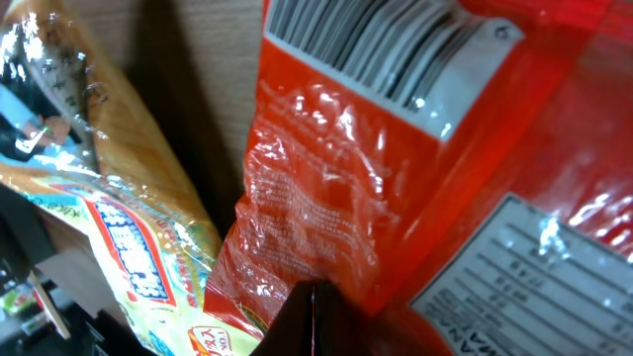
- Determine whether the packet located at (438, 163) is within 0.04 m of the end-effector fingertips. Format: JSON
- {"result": false}
